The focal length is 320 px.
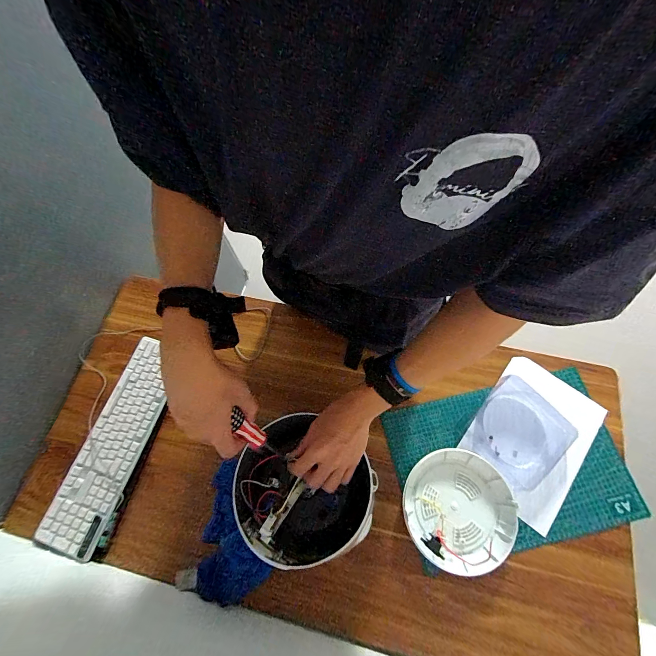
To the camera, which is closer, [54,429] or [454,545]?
[454,545]

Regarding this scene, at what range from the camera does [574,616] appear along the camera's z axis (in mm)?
563

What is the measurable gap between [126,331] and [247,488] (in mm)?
591

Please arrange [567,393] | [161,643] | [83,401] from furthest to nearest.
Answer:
[83,401], [567,393], [161,643]

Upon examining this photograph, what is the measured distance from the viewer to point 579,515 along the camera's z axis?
0.628 m

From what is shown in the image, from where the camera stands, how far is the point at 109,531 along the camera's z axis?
64.3 centimetres

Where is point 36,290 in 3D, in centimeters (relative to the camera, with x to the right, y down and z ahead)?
(-58.4, -7.5, 64.1)

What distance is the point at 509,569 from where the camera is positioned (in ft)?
1.958

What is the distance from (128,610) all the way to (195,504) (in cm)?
19.7

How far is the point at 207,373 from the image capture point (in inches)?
13.86

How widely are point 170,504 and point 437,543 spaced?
0.526 metres

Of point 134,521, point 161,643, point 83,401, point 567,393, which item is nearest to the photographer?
point 161,643

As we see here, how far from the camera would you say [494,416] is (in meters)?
0.694

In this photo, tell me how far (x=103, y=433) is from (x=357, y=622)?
0.645 m

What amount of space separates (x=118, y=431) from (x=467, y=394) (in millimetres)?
776

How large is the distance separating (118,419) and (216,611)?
43.0 centimetres

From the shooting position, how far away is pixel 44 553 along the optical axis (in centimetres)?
63.0

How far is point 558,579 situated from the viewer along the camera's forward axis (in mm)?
592

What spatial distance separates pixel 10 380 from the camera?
2.066 feet

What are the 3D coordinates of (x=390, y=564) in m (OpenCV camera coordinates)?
(0.125, 0.477, 0.646)

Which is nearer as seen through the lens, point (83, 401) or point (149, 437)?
point (149, 437)

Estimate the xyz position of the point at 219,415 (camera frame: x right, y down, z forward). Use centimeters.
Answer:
(-12.4, 10.0, 36.6)
